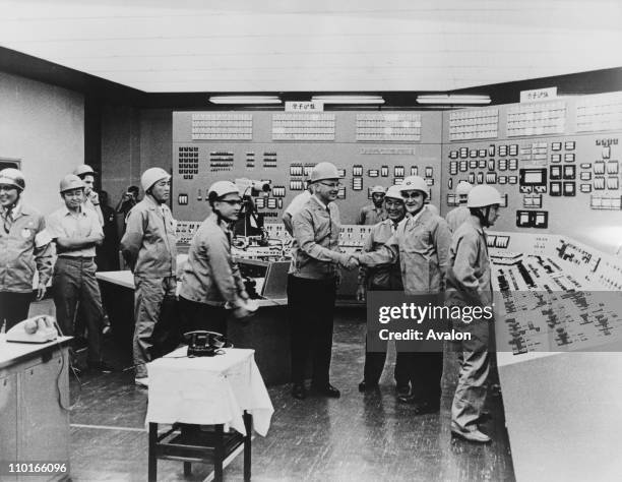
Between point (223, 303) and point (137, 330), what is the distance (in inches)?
44.0

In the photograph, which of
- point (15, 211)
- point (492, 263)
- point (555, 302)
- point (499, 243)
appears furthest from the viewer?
point (499, 243)

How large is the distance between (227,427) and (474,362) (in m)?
1.40

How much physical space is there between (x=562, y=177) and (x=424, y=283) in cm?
261

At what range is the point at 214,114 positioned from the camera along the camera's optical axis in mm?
8430

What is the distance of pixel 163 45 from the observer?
22.4 ft

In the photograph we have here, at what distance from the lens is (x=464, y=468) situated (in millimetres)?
3459

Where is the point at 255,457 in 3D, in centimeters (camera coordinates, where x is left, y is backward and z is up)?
(30, -359, -115)

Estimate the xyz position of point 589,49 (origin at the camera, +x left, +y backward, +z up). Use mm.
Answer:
(-2683, -6457, 1843)

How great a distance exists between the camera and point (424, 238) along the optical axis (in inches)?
172

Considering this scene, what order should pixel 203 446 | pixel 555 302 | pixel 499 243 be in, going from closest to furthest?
pixel 203 446 < pixel 555 302 < pixel 499 243

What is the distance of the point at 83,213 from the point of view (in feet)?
17.9

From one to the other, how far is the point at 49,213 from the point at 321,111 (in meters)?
4.18

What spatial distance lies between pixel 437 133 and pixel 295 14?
2847mm

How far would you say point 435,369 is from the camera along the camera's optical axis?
436 centimetres

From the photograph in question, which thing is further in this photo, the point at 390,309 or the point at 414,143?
the point at 414,143

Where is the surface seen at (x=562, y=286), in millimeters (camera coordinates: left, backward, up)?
(-1469, -3920, -264)

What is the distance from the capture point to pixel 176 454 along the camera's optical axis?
304 cm

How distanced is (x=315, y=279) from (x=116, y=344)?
7.65ft

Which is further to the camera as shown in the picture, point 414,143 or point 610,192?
point 414,143

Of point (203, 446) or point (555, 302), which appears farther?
point (555, 302)

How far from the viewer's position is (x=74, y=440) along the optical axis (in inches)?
148

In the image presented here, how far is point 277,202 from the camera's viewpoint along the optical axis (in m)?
8.45
